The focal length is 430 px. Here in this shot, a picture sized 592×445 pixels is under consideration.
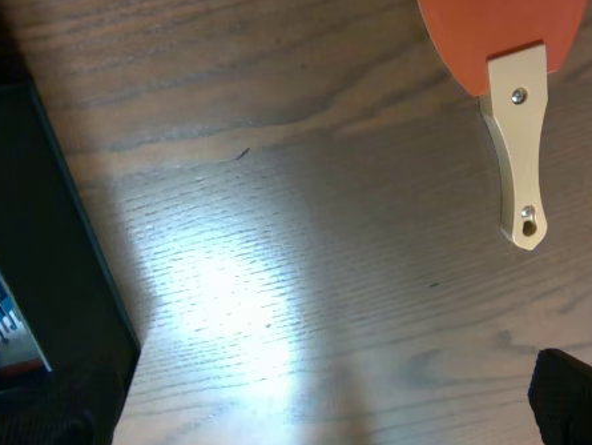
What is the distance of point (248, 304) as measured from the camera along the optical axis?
11.68 inches

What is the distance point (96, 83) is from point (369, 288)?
0.681 feet

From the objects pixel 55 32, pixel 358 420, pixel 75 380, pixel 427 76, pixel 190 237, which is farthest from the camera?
pixel 358 420

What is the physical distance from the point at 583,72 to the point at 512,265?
134 mm

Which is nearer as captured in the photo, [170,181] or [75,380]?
[75,380]

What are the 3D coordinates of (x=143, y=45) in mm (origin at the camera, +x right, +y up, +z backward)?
(-79, 91, -228)

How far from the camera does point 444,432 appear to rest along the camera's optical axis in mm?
367

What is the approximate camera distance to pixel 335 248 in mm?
285

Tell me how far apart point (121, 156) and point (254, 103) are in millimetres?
81

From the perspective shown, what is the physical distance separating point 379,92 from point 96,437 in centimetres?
21.6

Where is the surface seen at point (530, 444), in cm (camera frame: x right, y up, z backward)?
(21.8, -20.6, -38.4)

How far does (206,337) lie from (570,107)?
283 millimetres

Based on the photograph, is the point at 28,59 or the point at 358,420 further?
the point at 358,420

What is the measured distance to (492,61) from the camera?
22.9 cm

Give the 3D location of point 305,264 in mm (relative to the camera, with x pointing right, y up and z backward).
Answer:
(7, -28, -288)

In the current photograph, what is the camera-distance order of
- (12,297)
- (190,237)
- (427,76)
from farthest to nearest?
(190,237) → (427,76) → (12,297)

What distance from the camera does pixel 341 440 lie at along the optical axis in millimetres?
358

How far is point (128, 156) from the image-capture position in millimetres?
250

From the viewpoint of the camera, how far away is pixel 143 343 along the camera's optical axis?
302mm

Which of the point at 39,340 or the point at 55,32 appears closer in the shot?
the point at 39,340

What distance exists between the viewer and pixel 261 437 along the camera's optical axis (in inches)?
13.70

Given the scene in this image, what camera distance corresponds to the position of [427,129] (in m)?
0.258

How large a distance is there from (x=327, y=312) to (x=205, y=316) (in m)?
0.084
